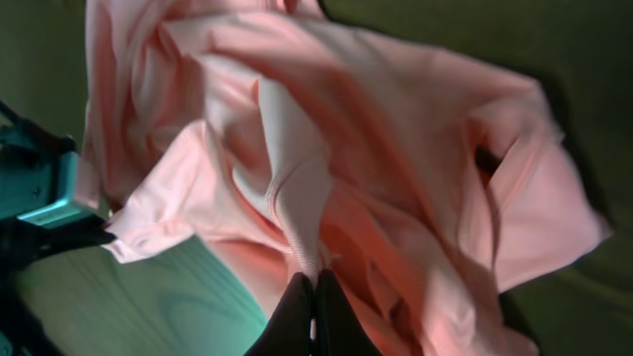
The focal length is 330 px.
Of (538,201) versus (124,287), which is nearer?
(538,201)

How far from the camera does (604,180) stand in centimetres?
21.2

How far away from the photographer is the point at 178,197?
0.265 m

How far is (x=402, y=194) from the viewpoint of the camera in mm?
244

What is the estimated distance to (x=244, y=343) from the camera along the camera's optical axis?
310mm

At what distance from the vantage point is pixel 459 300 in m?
0.214

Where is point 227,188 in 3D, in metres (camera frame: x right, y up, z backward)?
(-0.069, -0.008, -0.252)

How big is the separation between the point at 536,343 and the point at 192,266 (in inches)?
11.72

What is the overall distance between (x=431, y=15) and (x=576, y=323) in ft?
0.786

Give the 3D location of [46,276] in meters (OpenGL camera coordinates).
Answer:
(-0.339, -0.123, -0.402)

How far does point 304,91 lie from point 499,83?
140 mm

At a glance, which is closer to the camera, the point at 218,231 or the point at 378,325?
the point at 378,325

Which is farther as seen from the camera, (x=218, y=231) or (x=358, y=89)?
(x=218, y=231)

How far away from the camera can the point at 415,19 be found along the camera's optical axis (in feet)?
0.807

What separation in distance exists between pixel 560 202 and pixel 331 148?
156mm

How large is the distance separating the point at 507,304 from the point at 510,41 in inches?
7.36

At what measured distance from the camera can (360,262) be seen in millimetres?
244

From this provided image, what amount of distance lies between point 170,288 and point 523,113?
353mm

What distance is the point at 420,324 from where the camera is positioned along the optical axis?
227 mm

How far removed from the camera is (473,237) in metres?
0.226

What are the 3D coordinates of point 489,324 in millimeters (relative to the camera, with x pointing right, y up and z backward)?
(119, -101, -223)
